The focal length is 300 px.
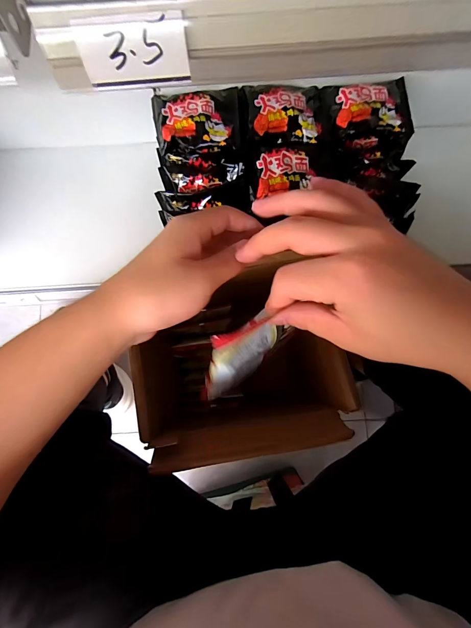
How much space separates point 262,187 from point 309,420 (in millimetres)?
397

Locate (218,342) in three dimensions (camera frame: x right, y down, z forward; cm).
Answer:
(-1.1, 1.8, 19.5)

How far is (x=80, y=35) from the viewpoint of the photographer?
190 mm

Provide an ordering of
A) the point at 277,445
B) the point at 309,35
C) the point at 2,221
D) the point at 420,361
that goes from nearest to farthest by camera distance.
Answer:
the point at 420,361, the point at 309,35, the point at 277,445, the point at 2,221

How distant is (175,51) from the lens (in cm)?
19.9

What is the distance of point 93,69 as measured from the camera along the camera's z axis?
0.669 feet

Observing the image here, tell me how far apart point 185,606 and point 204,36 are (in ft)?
1.524

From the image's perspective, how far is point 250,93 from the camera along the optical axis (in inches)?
22.04

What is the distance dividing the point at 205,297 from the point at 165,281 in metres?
0.032

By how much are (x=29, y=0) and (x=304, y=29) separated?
17.4 cm

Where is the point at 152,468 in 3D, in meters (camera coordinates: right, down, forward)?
(-0.102, 0.191, 0.376)

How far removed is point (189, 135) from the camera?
1.800 feet

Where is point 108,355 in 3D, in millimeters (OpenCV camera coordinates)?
(-89, 29, 213)

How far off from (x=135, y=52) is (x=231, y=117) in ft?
1.363

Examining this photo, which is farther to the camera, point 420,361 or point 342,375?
point 342,375

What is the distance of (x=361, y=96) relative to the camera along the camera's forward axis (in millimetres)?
553

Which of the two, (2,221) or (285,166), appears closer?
(285,166)

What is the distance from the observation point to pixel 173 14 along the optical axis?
0.185 m

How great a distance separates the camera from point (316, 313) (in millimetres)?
204

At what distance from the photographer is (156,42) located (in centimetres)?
19.5

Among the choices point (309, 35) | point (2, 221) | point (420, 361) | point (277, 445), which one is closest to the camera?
point (420, 361)

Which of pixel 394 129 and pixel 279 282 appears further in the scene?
pixel 394 129
